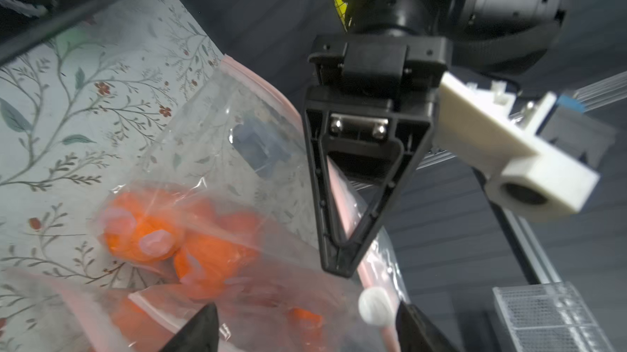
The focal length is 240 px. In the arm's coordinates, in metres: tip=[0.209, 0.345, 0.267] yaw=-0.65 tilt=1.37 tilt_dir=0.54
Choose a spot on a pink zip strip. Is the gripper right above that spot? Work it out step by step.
Pink zip strip: at (340, 201)
Going straight down, the gripper lands at: (35, 348)
Error right in the picture ≈ 0.010 m
Error up in the picture ≈ 0.055 m
Picture right, in the arm's axes = (cos(yaw), sin(yaw)) = (cos(-0.65), sin(-0.65)) = (0.796, -0.605)
Picture up, in the arm's axes = (-sin(yaw), cos(yaw)) = (0.605, 0.796)
Move = error right * picture right + error up * picture up = 0.010 * (0.796, -0.605) + 0.055 * (0.605, 0.796) = (0.041, 0.038) m
Goal = tip + move = (0.209, 0.345) + (0.041, 0.038) = (0.250, 0.383) m
Length of the move = sqrt(0.041^2 + 0.038^2) = 0.056 m
Lined up (within 0.02 m)? 0.056 >= 0.02, so no
